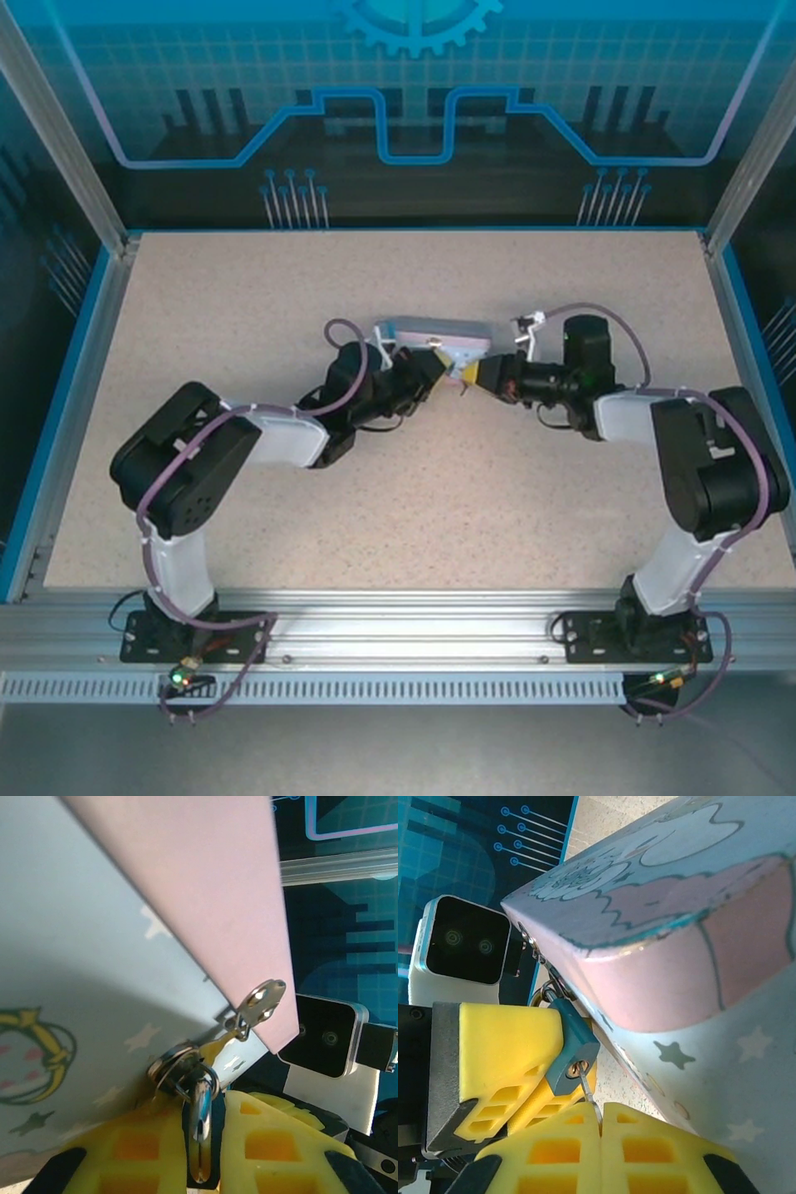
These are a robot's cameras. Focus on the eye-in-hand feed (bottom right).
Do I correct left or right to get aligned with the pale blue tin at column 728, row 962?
right
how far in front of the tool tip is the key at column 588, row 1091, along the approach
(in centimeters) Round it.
2
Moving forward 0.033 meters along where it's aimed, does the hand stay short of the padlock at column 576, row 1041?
no
